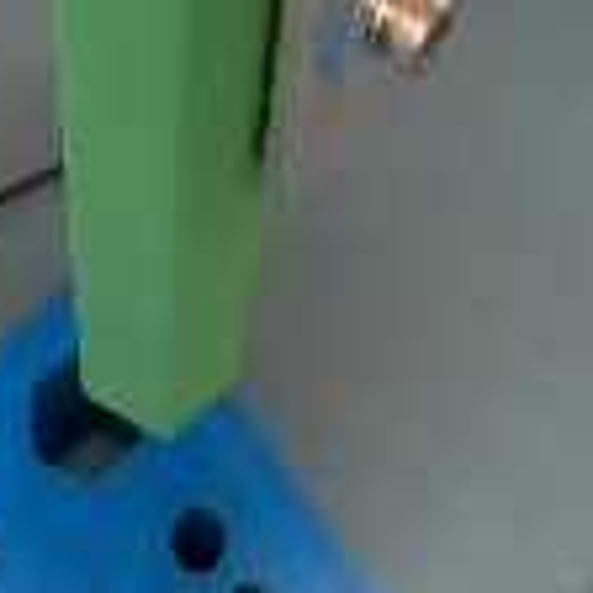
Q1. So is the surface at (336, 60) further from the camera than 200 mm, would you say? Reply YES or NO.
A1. NO

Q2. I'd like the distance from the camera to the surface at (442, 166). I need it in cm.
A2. About 44.6 cm.

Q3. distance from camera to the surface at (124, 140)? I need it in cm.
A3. About 12.4 cm.

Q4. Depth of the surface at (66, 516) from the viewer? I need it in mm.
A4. Maybe 282 mm.

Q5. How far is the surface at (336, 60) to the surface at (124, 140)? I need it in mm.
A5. 34 mm

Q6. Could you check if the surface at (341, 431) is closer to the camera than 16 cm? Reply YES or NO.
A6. NO

